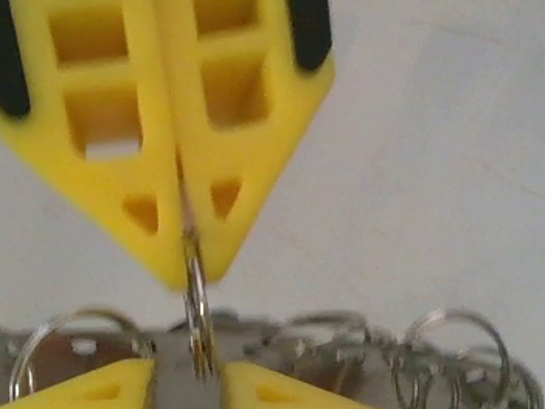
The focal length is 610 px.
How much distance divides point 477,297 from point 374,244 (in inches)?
2.15

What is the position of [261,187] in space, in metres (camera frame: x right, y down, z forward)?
(-0.002, -0.003, 0.093)

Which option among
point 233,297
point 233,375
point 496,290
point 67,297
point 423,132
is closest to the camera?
point 233,375

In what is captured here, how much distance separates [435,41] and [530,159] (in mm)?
149

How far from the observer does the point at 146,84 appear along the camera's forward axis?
8.5cm

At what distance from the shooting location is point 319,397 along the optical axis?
0.08m

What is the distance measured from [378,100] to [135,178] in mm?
368

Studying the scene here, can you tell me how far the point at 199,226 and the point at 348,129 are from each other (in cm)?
32.0

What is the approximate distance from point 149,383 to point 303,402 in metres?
0.02

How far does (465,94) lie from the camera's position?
46.9 centimetres

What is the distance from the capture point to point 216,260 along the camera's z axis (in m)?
0.09

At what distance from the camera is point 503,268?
1.124 feet

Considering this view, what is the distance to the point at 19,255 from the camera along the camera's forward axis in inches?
10.63

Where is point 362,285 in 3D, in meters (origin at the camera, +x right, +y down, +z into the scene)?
(0.043, 0.039, 0.310)

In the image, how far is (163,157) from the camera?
0.289 feet

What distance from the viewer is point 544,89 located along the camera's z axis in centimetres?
50.1

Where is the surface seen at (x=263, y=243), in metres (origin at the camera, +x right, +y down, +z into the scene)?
(-0.005, 0.019, 0.314)

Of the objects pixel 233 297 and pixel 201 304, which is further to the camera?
pixel 233 297

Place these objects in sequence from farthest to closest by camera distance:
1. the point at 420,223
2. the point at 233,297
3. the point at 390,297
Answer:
1. the point at 420,223
2. the point at 390,297
3. the point at 233,297

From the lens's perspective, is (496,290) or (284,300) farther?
(496,290)

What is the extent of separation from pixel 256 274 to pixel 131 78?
22.0 cm

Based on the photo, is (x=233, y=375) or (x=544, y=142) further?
(x=544, y=142)

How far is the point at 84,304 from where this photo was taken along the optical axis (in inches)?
10.28
